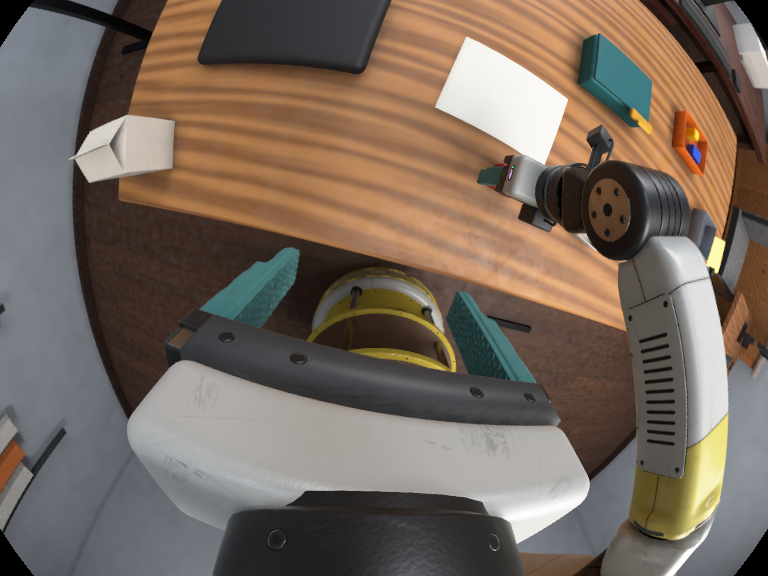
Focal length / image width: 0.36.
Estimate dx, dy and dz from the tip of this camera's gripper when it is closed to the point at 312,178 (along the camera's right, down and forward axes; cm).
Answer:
(-11.2, -17.8, 22.8)

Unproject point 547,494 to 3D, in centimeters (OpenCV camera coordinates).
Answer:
(3.7, 4.6, 4.1)

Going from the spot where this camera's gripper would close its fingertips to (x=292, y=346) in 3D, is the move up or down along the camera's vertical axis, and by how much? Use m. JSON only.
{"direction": "down", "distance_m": 0.017}

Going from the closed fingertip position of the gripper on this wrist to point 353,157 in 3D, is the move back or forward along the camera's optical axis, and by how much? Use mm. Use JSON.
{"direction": "forward", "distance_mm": 216}

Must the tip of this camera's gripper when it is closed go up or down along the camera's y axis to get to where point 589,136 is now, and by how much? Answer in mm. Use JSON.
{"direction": "up", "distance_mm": 156}

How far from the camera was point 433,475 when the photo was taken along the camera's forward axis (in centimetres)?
4.3

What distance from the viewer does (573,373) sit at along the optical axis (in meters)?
1.582

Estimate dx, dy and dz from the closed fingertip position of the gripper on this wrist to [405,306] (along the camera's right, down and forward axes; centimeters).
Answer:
(9.3, 7.7, 92.6)

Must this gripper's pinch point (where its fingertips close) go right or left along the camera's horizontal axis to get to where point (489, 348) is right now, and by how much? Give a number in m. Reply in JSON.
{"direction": "right", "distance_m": 0.057}

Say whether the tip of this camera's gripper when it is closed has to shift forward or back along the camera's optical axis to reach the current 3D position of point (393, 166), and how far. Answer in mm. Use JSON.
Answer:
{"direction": "forward", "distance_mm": 223}

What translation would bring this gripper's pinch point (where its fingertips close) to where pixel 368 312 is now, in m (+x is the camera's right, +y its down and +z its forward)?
(-0.043, 0.078, 0.663)

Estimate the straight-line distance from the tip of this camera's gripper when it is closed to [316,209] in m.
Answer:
0.300

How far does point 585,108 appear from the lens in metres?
0.348

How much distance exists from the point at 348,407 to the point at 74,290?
256.4 cm

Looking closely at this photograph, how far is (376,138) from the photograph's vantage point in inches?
15.35

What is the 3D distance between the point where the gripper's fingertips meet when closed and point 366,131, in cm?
31.8

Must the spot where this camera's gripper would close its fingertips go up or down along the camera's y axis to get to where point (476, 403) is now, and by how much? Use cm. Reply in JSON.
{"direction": "down", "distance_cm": 3.3}

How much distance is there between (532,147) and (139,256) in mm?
1934

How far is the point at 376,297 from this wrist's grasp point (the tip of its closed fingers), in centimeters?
91.0

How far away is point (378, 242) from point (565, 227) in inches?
12.14
